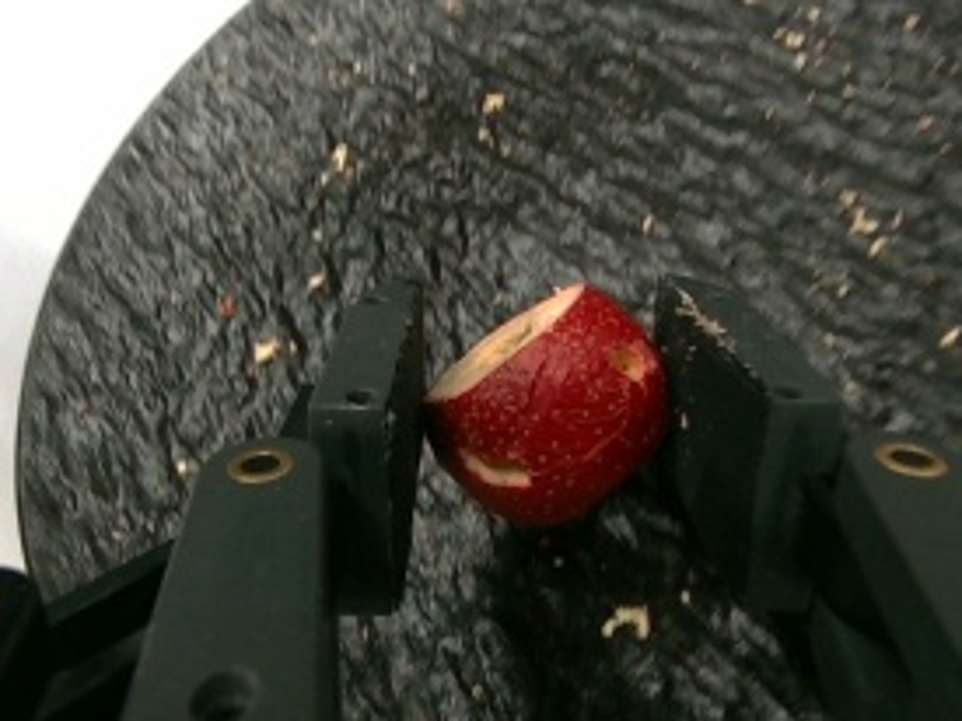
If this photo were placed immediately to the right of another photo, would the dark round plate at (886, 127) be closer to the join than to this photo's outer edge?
no

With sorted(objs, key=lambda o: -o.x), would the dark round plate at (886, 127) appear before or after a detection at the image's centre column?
before

